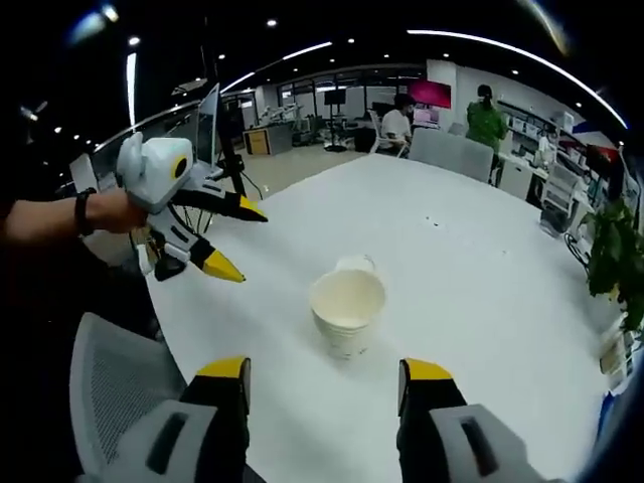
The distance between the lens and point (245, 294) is 36.1 centimetres.
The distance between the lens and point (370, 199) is 60.8 centimetres.
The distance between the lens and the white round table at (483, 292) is 31.0 centimetres.
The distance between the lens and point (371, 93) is 371.6 centimetres.
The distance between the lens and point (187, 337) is 28.9 centimetres.
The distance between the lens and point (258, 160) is 405.8 centimetres.
